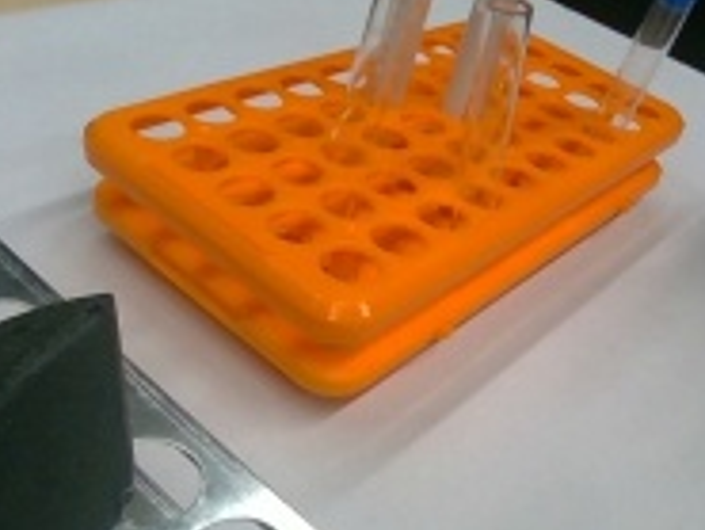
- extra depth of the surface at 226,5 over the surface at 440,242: 9.3 in
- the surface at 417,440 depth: 10.2 in
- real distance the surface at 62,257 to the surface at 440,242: 5.3 in
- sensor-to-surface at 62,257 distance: 11.9 in
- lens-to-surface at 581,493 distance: 9.9 in
